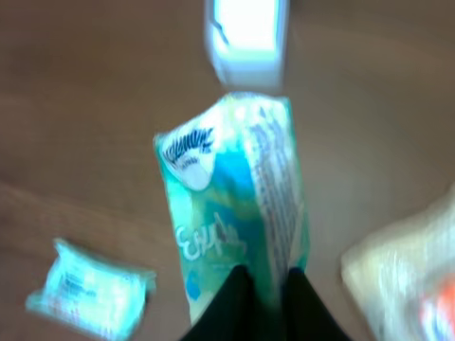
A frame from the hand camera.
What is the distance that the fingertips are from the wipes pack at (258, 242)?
1.9 centimeters
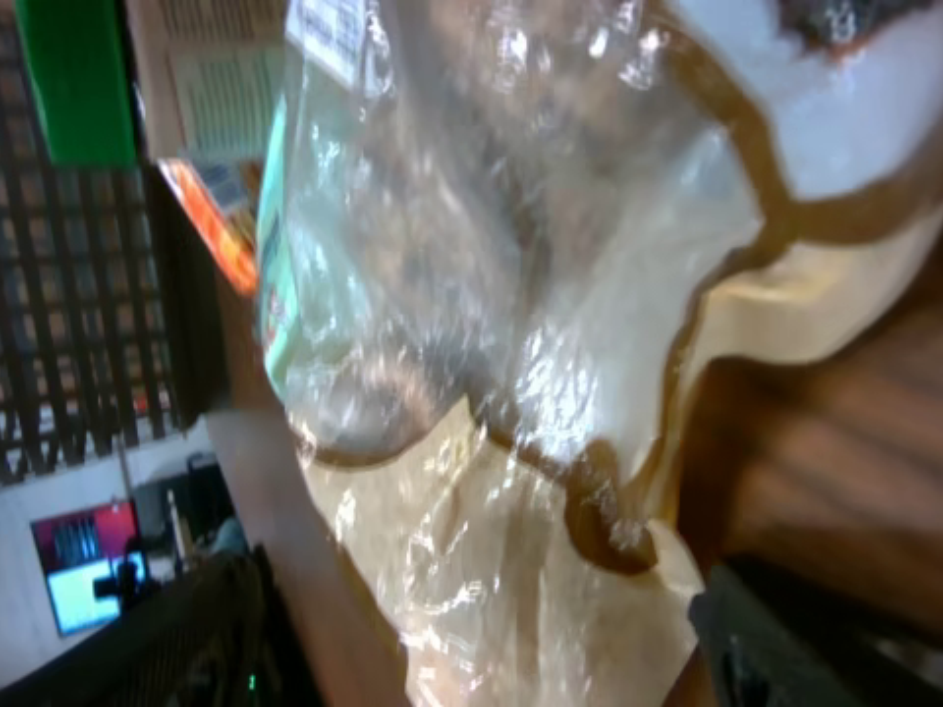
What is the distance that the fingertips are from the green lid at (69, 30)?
18.9 centimeters
